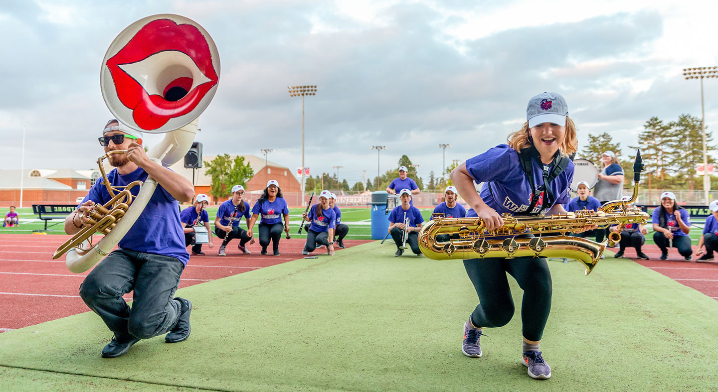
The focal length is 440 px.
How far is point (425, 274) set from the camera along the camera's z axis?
6.95 meters

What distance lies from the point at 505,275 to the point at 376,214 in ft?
35.5

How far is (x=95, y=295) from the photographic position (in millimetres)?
3006

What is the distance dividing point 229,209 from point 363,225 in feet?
34.9

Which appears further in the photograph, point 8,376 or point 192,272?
point 192,272

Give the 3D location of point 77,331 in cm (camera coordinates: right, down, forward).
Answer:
(-246, 119, 384)

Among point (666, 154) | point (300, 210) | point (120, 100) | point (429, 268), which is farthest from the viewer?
point (666, 154)

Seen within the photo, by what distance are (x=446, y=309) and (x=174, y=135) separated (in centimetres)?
316

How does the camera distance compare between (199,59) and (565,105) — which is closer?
(565,105)

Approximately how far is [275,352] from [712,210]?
9.53 meters

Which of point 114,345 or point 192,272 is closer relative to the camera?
point 114,345

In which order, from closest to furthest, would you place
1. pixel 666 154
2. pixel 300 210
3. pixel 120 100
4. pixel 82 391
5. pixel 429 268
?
pixel 82 391 → pixel 120 100 → pixel 429 268 → pixel 300 210 → pixel 666 154

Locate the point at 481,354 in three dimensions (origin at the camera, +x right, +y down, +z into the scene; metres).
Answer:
(0.90, 1.16, 3.21)

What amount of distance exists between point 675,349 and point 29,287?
25.4 feet

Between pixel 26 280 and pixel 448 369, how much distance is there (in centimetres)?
704

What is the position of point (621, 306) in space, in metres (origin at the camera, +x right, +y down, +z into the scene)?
(2.85, 1.20, 4.77)

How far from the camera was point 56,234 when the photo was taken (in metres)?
16.3

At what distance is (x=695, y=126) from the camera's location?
5716cm

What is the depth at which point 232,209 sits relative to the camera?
10664mm

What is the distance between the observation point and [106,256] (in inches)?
121

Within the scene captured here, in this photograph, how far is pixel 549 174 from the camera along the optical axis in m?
2.77

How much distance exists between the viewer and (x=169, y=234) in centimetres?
332

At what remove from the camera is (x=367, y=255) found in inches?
380
